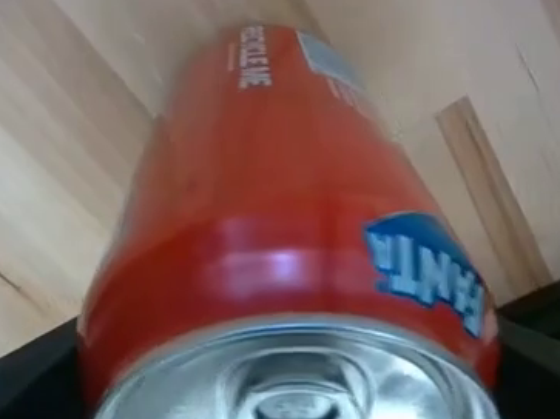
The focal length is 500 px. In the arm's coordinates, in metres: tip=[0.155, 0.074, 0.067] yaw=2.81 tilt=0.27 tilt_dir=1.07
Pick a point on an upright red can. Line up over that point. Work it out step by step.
Upright red can: at (281, 291)
Where the gripper would land: (288, 330)
Offset right in the picture ≈ -0.004 m
Offset up in the picture ≈ 0.038 m
Picture right, in the arm's axes = (cos(yaw), sin(yaw)) = (cos(2.81), sin(2.81)) = (-0.946, 0.326)
Picture up, in the arm's axes = (-sin(yaw), cos(yaw)) = (-0.326, -0.946)
Move = offset right * picture right + offset up * picture up = -0.004 * (-0.946, 0.326) + 0.038 * (-0.326, -0.946) = (-0.009, -0.037) m
Target = tip + move = (0.155, 0.074) + (-0.009, -0.037) = (0.146, 0.037) m
Distance to move = sqrt((-0.009)^2 + (-0.037)^2) = 0.038 m
Lined up before the move (within 0.02 m)? 0.038 >= 0.02, so no
